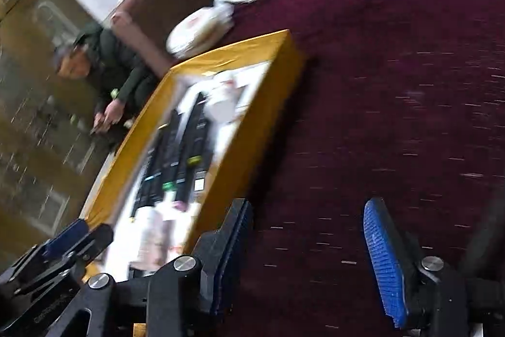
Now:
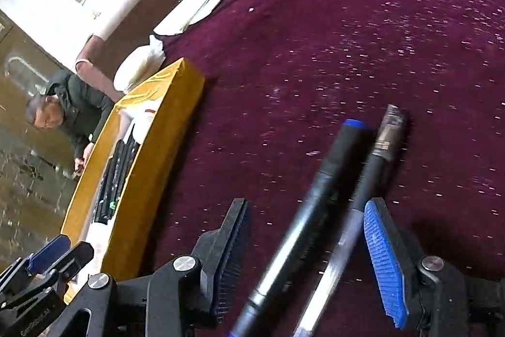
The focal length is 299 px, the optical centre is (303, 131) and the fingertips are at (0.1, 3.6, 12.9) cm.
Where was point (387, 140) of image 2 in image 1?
out of view
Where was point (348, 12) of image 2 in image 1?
[480, 26]
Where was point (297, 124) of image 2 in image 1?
[449, 139]
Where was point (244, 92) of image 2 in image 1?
[363, 86]
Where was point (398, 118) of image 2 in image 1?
out of view
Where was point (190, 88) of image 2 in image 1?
[289, 66]
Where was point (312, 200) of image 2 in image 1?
[488, 226]
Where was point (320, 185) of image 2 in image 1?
[497, 212]
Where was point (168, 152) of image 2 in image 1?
[263, 138]
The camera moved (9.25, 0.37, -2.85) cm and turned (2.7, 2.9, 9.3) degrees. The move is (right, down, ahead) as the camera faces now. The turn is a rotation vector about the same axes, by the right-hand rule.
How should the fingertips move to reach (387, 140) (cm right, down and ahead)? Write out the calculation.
Match in image 1: out of view, so can't triangulate
Depth by eye ≈ 15.6 cm
Right of the camera = (x - centre x) · depth / focal length = (387 - 303) · 15.6 / 299 = 4.4 cm
Down from the camera = (y - centre y) · depth / focal length = (140 - 131) · 15.6 / 299 = 0.5 cm
Offset = (right, down, depth) - fingertips = (4.4, 0.5, 15.6) - (0.1, 3.6, 12.9) = (4.3, -3.1, 2.7) cm
Between the fingers? no
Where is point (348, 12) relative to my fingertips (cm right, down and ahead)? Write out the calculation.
Match in image 1: (480, 26)
Lens distortion: too large to triangulate
Depth by eye ≈ 26.0 cm
Right of the camera ≈ 4.1 cm
Down from the camera ≈ -11.0 cm
Offset = (right, down, depth) - fingertips = (4.1, -11.0, 26.0) - (0.1, 3.6, 12.9) = (4.0, -14.6, 13.1) cm
Between the fingers? no
